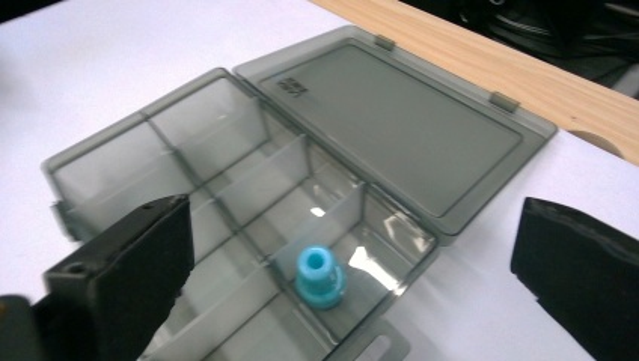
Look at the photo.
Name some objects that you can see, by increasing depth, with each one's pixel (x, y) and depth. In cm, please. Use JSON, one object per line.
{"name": "blue plastic cap", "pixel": [320, 280], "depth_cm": 15.0}
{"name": "gray transparent compartment box", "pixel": [344, 139], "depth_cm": 23.2}

